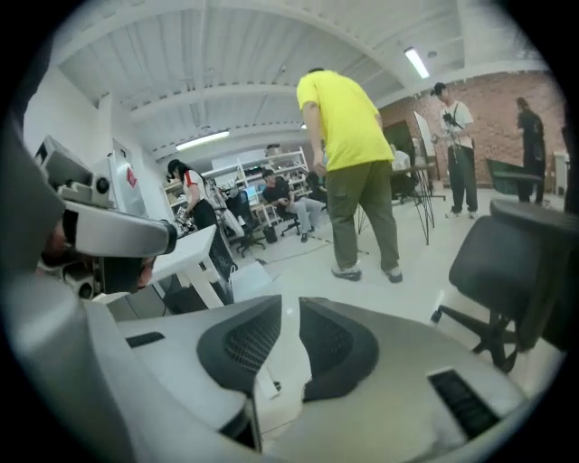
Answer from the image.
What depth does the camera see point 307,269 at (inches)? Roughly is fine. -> 55
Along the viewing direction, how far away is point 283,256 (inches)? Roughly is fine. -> 73
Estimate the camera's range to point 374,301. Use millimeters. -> 766
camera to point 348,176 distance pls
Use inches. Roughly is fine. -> 30
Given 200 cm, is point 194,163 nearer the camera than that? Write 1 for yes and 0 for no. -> 0
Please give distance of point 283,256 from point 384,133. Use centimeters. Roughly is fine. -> 355
